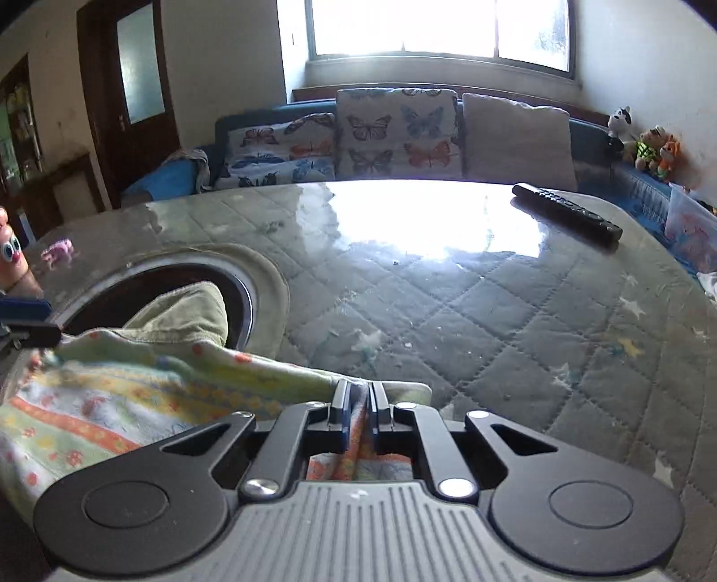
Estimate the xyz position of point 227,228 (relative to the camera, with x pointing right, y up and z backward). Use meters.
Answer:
(-0.159, 0.099, -0.376)

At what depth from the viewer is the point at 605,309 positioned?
225mm

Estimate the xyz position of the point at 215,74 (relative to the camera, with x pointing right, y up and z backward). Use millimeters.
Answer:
(-868, 1432, -1505)

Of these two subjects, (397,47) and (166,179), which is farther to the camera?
(397,47)

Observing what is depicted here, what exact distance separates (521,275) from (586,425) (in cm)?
15.3

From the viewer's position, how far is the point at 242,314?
0.821 ft

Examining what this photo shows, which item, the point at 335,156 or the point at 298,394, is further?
the point at 335,156

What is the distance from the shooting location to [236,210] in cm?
42.0

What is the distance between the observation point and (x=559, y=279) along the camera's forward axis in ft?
0.858

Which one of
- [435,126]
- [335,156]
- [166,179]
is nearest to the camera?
[166,179]

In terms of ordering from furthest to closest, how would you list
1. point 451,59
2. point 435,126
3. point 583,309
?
point 451,59, point 435,126, point 583,309

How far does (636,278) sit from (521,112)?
1.522 metres

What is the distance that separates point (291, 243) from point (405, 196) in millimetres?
176

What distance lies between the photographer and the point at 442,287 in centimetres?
25.9

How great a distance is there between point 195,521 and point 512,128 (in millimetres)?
1805

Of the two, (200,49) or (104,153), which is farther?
(104,153)

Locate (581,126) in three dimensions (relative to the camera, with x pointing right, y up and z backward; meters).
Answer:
(1.232, 1.013, -1.319)

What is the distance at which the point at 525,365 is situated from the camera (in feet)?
0.626

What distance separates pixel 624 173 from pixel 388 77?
1673mm

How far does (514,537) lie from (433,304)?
21.1 centimetres

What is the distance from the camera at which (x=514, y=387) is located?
7.05 inches

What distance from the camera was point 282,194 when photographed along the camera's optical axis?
1.488ft

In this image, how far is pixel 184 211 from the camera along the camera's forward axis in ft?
1.474
